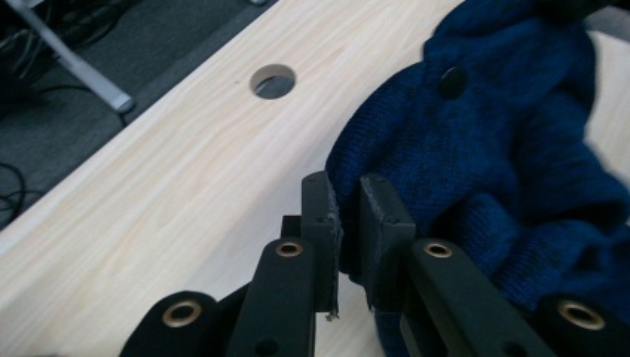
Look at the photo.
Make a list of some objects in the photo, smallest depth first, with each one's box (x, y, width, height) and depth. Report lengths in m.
- black cable: [0, 162, 27, 61]; 1.184 m
- grey metal table leg: [4, 0, 130, 113]; 1.356 m

